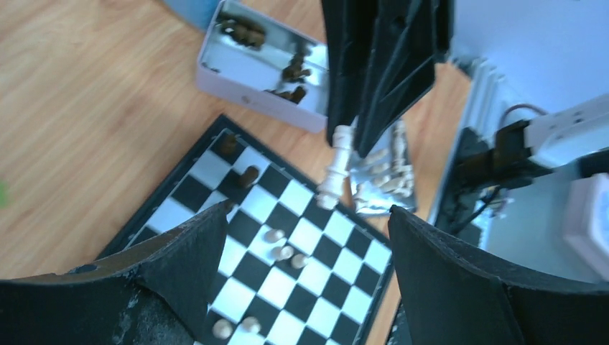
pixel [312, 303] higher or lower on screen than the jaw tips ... Lower.
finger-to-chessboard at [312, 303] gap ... 10.5 in.
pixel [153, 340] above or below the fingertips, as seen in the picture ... Below.
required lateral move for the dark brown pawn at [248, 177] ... Left.
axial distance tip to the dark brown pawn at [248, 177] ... 5.4 in.
